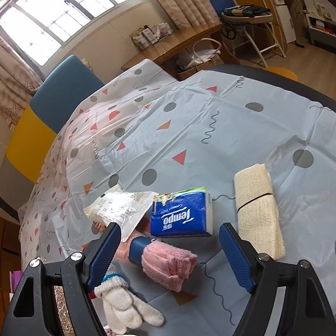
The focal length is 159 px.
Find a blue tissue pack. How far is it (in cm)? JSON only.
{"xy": [181, 212], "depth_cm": 17.4}
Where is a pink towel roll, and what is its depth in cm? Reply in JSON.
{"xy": [168, 264], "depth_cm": 14.1}
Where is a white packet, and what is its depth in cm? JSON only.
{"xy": [121, 209], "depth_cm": 19.5}
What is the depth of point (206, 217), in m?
0.160
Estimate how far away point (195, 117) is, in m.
0.269
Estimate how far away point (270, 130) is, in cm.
18.3
